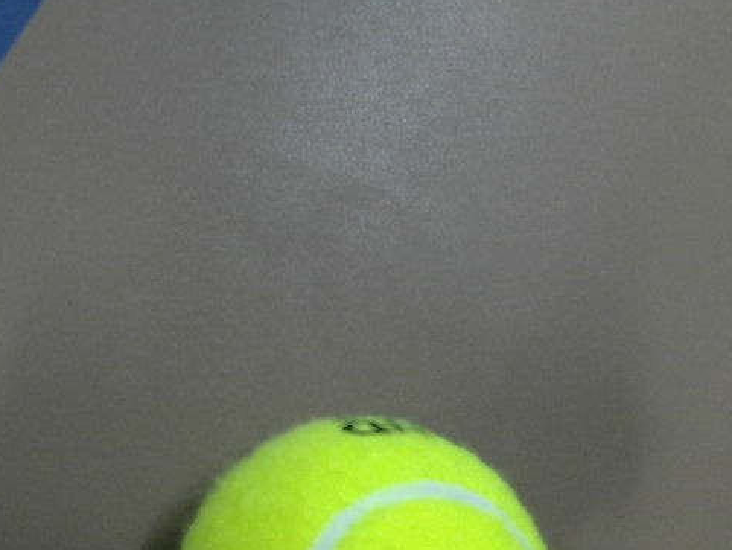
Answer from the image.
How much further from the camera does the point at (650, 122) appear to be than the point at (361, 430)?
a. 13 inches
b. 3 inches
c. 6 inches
b

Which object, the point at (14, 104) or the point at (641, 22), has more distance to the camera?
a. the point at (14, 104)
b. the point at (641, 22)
b

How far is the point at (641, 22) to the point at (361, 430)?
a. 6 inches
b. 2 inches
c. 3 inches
a

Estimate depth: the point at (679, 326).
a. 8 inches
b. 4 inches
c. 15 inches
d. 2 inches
a

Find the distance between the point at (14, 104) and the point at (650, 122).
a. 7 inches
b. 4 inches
a

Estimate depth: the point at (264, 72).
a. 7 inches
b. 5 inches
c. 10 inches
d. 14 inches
a

